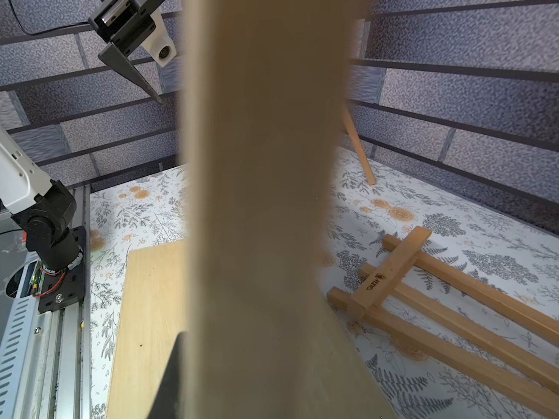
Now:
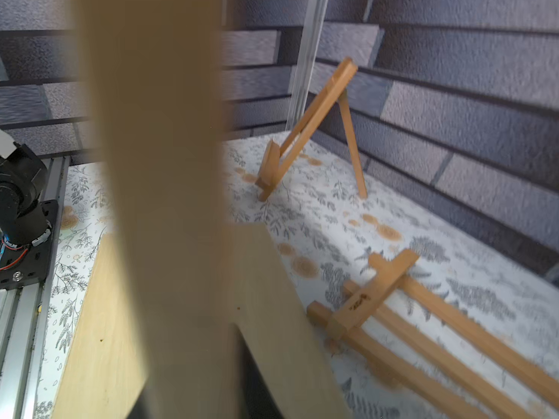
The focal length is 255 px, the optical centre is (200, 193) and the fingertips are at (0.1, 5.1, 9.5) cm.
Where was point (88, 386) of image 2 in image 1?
[135, 385]
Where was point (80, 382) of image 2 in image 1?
[127, 384]
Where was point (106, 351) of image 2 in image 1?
[146, 354]
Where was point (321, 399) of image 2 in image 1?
[350, 378]
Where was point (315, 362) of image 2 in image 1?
[340, 345]
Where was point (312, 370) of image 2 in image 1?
[339, 353]
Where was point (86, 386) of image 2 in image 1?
[133, 386]
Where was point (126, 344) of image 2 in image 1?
[164, 345]
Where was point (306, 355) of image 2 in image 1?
[331, 337]
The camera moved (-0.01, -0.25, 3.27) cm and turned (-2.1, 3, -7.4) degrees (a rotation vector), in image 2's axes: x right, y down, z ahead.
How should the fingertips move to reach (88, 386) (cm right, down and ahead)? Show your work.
Same point in image 1: (135, 385)
Lens distortion: small
With the camera's turn undone = (135, 385) rotated by (2.1, -3, 7.4) degrees = (99, 363)
Disparity in y = 363 − 386 = -23 px
Pixels from centre = 363 − 193 = 170 px
Depth = (focal length × move down − pixels from centre × move ahead) / disparity = (255 × (-0.25) − 170 × 3.27) / (-23) = (-63.75 − 555.9) / (-23) = -619.65 / (-23) = 26.9 cm
Right of the camera ≈ -12.0 cm
Down from the camera ≈ 19.0 cm
Offset = (right, down, depth) − fingertips = (-12.0, 19.0, 26.9) − (0.1, 5.1, 9.5) = (-12.1, 13.9, 17.4) cm
Is that point where the fingertips would close? no
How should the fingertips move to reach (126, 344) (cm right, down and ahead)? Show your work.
Same point in image 1: (164, 345)
Lens distortion: small, but non-square pixels can throw off triangulation
Depth by eye ≈ 29.1 cm
Right of the camera ≈ -8.5 cm
Down from the camera ≈ 16.1 cm
Offset = (right, down, depth) − fingertips = (-8.5, 16.1, 29.1) − (0.1, 5.1, 9.5) = (-8.6, 11.0, 19.6) cm
Is that point where the fingertips would close? no
